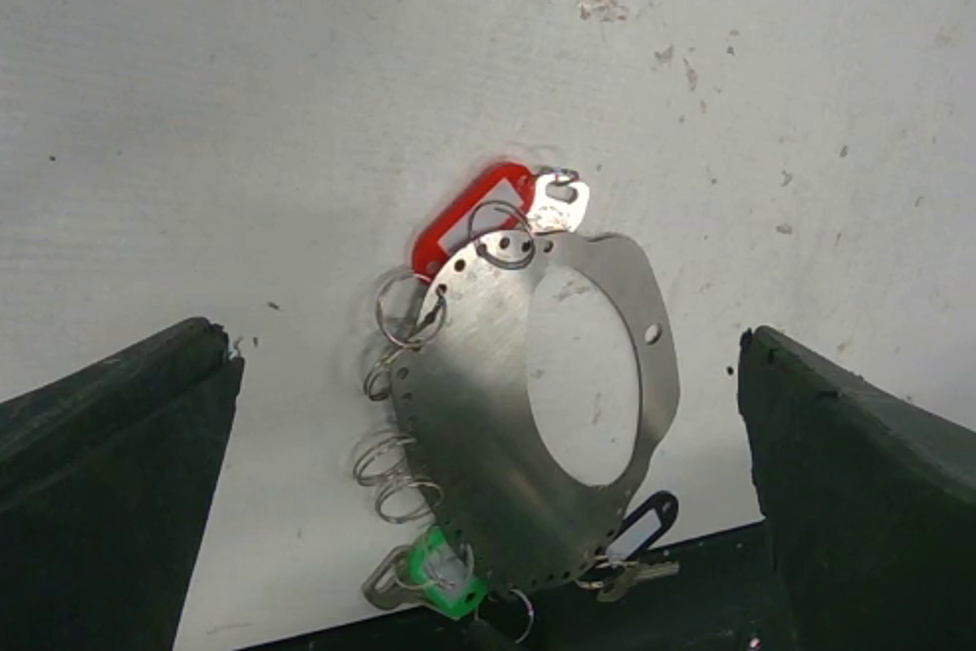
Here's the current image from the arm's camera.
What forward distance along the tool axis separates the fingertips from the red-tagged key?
Estimated 10.8 cm.
